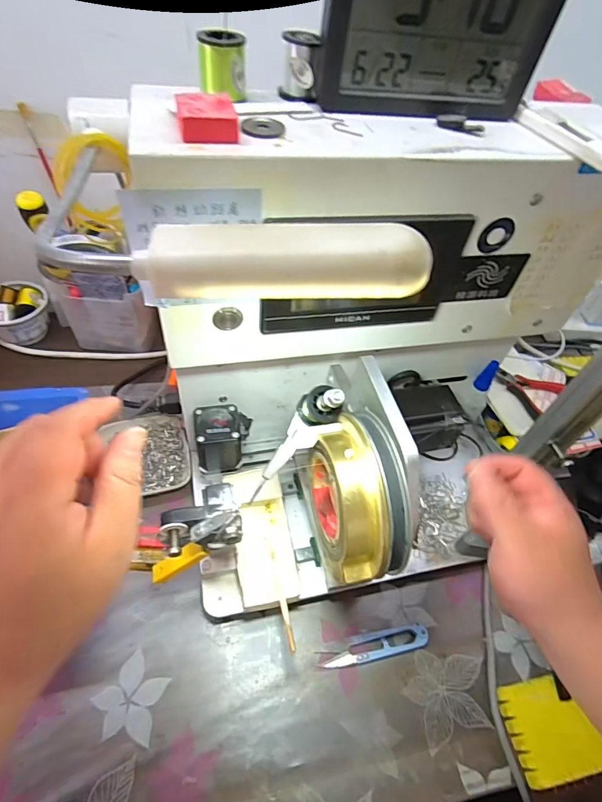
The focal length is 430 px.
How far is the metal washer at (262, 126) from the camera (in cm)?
23.9
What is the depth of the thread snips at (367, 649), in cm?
39.2
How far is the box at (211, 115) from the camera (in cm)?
22.4
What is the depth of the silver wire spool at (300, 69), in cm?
26.4
